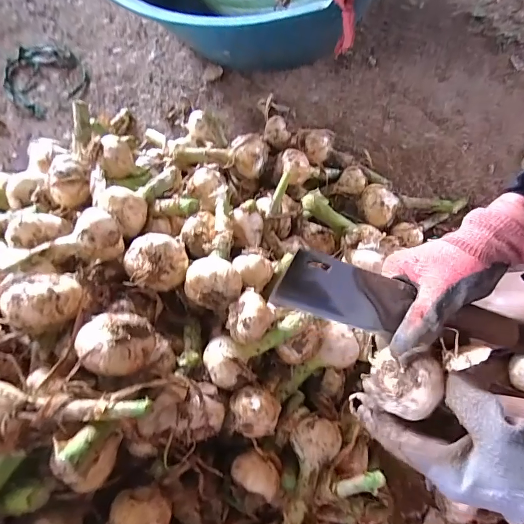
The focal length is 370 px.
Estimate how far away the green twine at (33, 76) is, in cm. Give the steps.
Edge pixels: (2, 82), (90, 82)
True span ≈ 14.9 cm
Span in pixels = 90 − 2 = 88 px
Depth = focal length × true span ÷ span in pixels = 370 × 14.9 ÷ 88 = 62.6 cm
